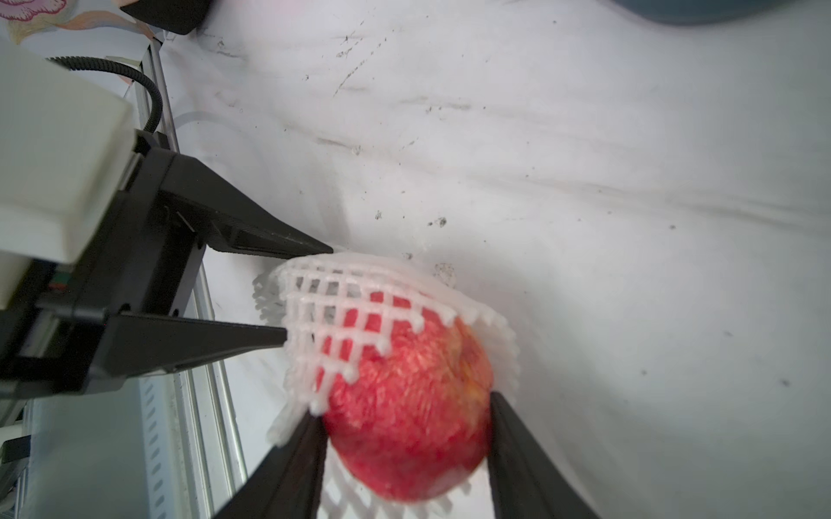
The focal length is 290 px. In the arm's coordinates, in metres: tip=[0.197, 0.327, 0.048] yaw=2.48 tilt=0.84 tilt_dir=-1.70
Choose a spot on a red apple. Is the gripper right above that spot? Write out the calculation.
Red apple: pixel (404, 427)
Where the gripper would land: (408, 415)
Error right in the picture ≈ 0.011 m
Error up in the picture ≈ 0.004 m
Picture right, in the arm's axes = (cos(yaw), sin(yaw)) = (cos(2.48), sin(2.48)) = (-0.789, 0.614)
Picture up, in the arm's axes = (-sin(yaw), cos(yaw)) = (-0.614, -0.789)
Move = error right × picture right + error up × picture up = 0.011 × (-0.789, 0.614) + 0.004 × (-0.614, -0.789) = (-0.011, 0.004) m
Goal = tip + move = (0.197, 0.327) + (-0.011, 0.004) = (0.186, 0.331) m
Distance to move = √((-0.011)² + 0.004²) = 0.012 m
Lined up (within 0.02 m)? 0.012 < 0.02, so yes
